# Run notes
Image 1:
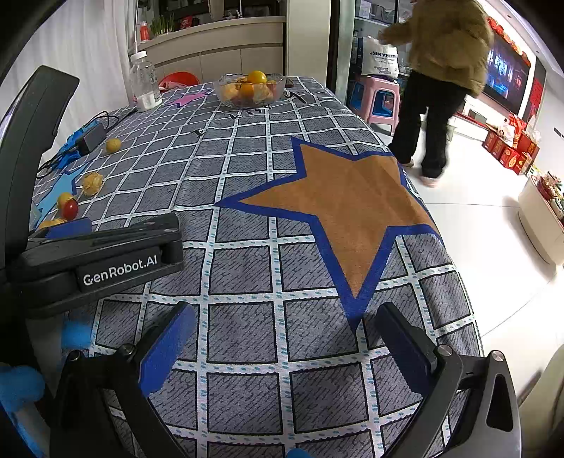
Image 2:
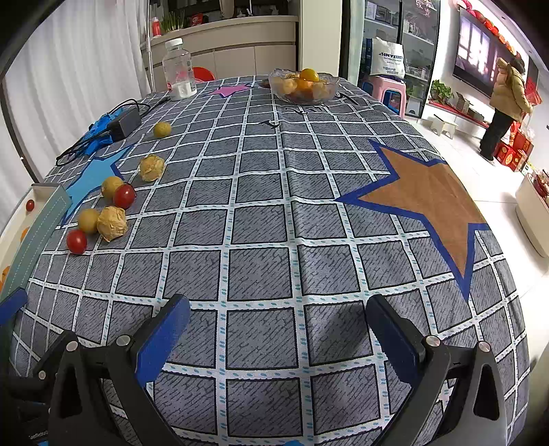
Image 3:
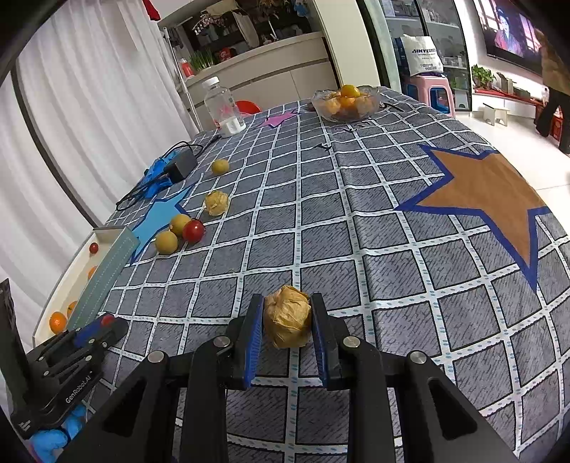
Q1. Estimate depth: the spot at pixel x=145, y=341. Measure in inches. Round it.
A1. I'd say 6 inches.

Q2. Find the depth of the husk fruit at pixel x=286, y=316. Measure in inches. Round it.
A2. Around 4 inches.

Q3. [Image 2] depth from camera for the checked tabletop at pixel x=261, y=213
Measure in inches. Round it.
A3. Roughly 6 inches from the viewpoint.

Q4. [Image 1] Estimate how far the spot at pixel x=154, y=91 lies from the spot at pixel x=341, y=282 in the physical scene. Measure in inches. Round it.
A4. I get 22 inches.

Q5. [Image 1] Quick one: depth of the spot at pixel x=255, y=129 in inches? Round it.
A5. It's 10 inches away.

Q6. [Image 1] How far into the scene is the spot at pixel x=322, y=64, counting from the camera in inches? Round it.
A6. Looks like 42 inches.

